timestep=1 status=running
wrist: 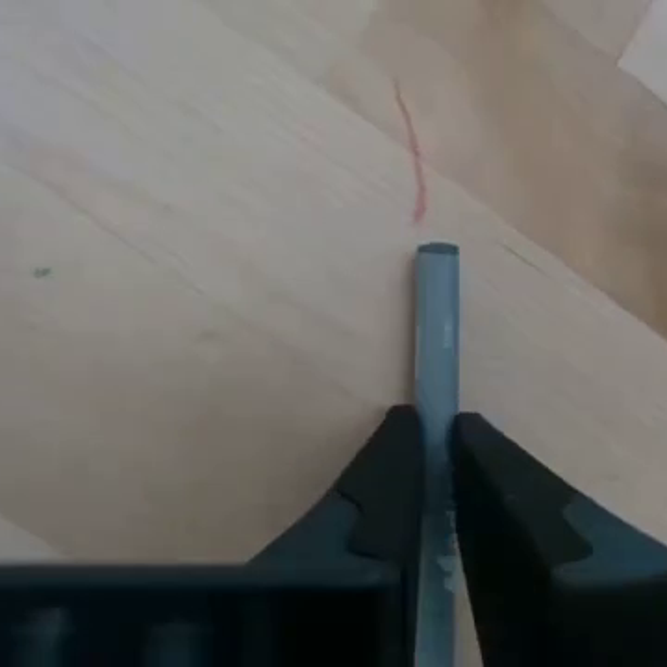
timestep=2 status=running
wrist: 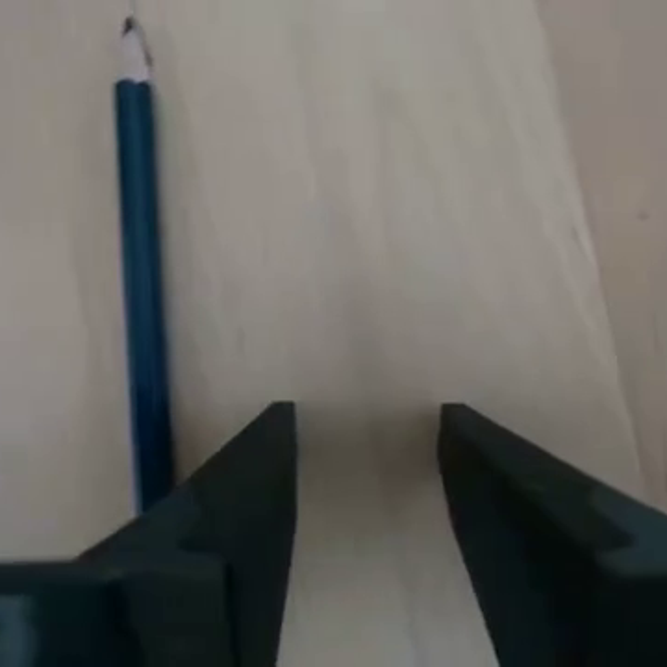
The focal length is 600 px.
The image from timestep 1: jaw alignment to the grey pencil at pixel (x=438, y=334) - 1 millimeter left, 21 millimeters up
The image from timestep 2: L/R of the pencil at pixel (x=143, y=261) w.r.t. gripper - Left
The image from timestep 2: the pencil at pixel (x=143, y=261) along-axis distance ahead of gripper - 12 millimeters
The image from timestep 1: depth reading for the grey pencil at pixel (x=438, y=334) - 98 millimeters
